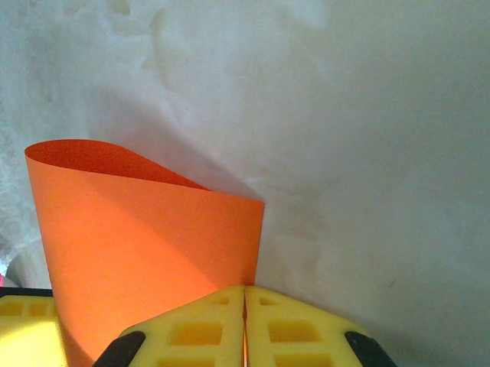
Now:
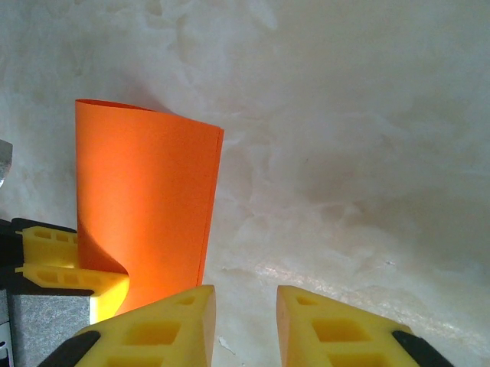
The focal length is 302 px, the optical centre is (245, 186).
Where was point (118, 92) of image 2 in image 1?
[92, 128]
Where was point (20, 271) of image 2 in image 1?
out of view
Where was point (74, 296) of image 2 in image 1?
out of view
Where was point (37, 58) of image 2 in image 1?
[8, 78]
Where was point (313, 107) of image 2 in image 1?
[408, 188]
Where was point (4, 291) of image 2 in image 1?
out of view
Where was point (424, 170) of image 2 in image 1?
out of view
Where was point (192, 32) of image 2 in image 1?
[175, 40]
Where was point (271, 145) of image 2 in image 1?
[319, 241]
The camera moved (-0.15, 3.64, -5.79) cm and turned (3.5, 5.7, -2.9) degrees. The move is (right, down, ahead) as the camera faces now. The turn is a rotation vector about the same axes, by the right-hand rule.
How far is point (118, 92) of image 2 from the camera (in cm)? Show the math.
Same point in image 1: (92, 128)
Lens distortion: small
With the camera's turn undone = (92, 128) rotated by (-3.5, -5.7, 2.9) degrees = (57, 135)
Shift in x = 57 - 118 = -61 px
Pixels from centre = 57 - 245 = -188 px
Depth = (focal length * move right - pixels from centre * move ahead) / shift = (302 * (-0.15) - (-188) * (-5.79)) / (-61) = (-45.3 - 1088.52) / (-61) = -1133.82 / (-61) = 18.6 cm
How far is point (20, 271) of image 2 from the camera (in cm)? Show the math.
Same point in image 1: out of view, so can't triangulate
Estimated depth ~ 15.2 cm
